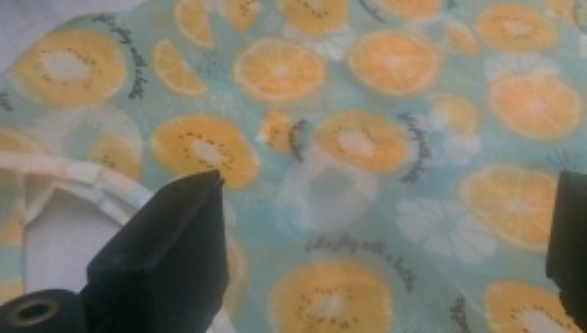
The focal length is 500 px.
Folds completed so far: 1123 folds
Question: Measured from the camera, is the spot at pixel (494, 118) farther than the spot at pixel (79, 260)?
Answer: yes

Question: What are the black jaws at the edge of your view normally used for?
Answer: They are normally used for gripping and holding objects.

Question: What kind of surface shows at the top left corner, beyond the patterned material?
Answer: A plain, pale whitish surface shows there.

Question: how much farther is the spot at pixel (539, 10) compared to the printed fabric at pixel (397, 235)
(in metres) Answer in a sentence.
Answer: Subtracting the depth of the printed fabric at pixel (397, 235) from that of the spot at pixel (539, 10) gives 0.103 m.

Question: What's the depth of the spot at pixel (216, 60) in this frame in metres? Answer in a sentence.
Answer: The distance between the camera and the spot at pixel (216, 60) comes out to 0.264 m.

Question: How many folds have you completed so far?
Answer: I have completed 1123 folds so far.

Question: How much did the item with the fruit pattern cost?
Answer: I can't tell its price from the photo.

